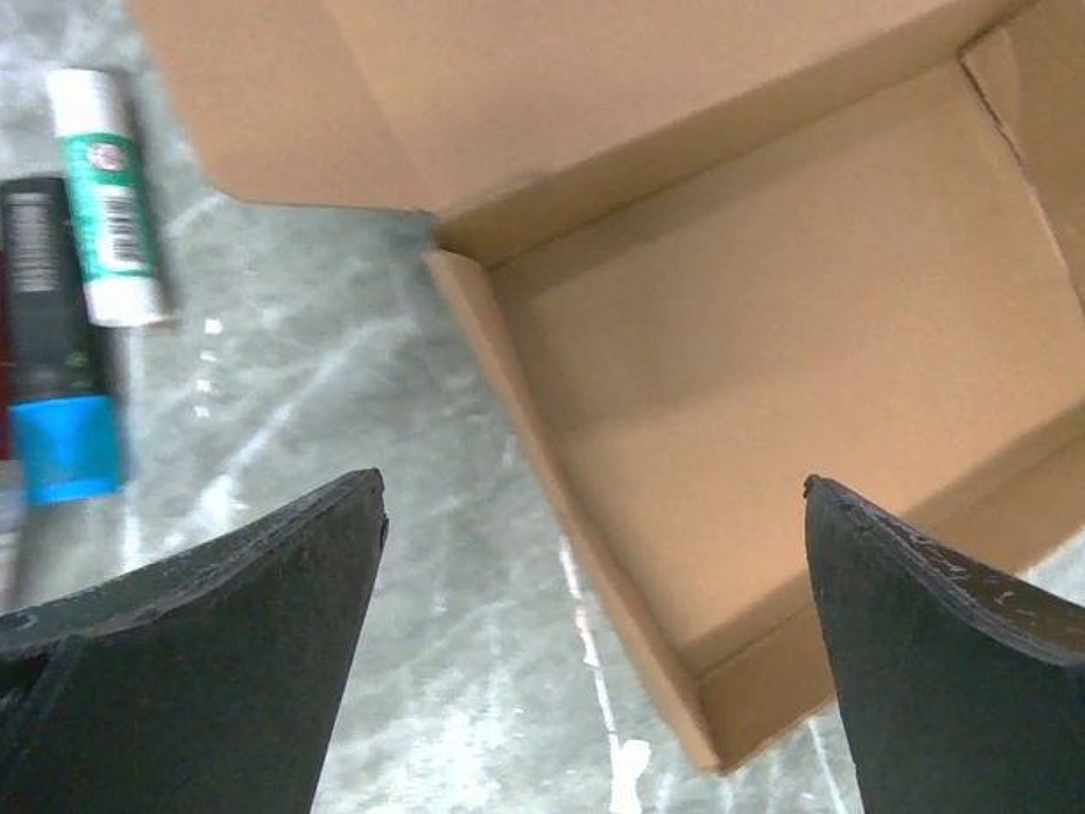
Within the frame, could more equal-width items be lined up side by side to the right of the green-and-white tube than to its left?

yes

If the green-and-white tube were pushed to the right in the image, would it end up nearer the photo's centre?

yes

